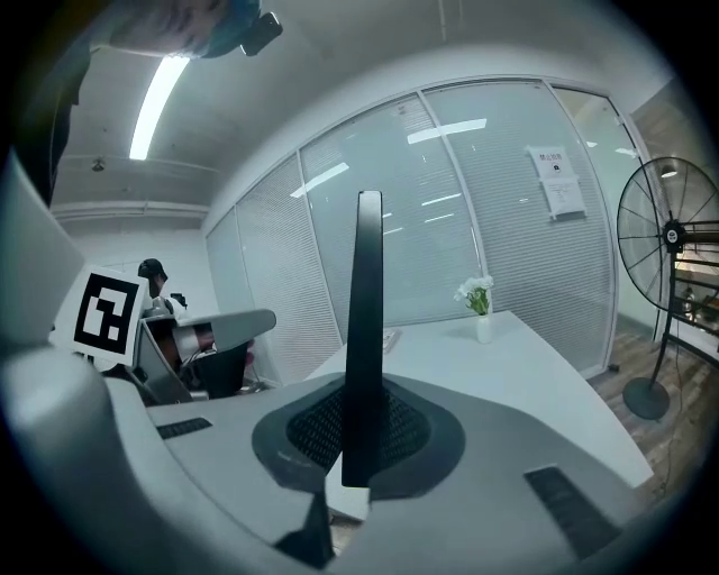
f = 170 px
Which of the two, the spot at [209, 226] or the spot at [317, 328], is further from the camera? Use a full sentence.
Answer: Measured from the camera, the farther of the spot at [209, 226] and the spot at [317, 328] is the spot at [209, 226].
Tell me the distance from the camera to the spot at [394, 291]. Use a full sentence.
Answer: Seen from the camera, the spot at [394, 291] lies at a depth of 1.10 m.
Estimate how far from the lens the spot at [445, 379] is. Use a full sentence.
Answer: The range from the camera to the spot at [445, 379] is 0.49 m.
Can you tell how far the spot at [249, 380] is from the camera? Use a full sentence.
Answer: The distance between the lens and the spot at [249, 380] is 2.11 m.
So how far away from us is the spot at [212, 207] in this picture? Use a full sentence.
Answer: The spot at [212, 207] appears at a camera distance of 1.92 m.
If I'm looking through this camera, how far away is the spot at [325, 195]? Use a full sentence.
Answer: Seen from the camera, the spot at [325, 195] lies at a depth of 1.19 m.
